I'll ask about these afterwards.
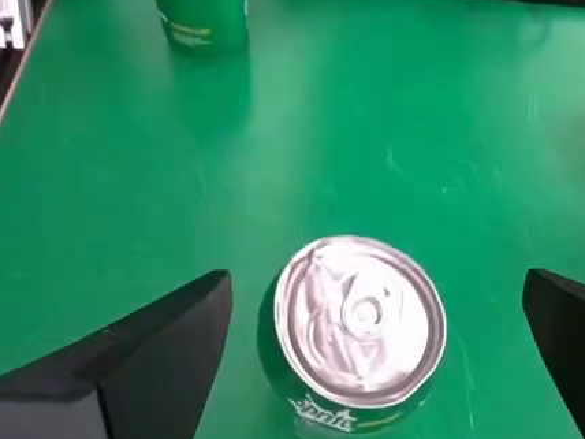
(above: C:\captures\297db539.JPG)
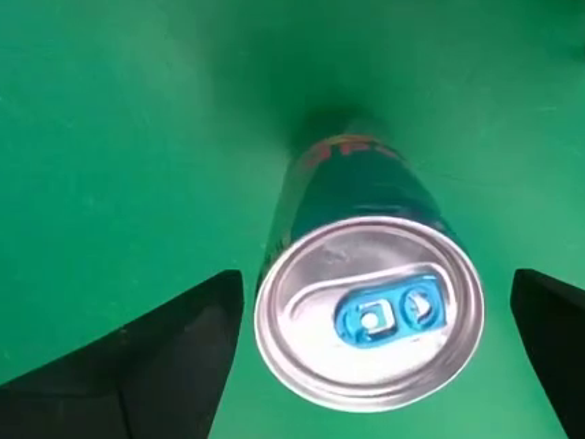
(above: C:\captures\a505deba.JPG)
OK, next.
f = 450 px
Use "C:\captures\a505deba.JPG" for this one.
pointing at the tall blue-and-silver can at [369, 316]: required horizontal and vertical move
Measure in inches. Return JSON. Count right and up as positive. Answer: {"right_in": -0.2, "up_in": 0.0}
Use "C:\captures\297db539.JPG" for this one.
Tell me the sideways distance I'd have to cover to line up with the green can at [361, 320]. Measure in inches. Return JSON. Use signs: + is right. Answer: {"right_in": -0.2}
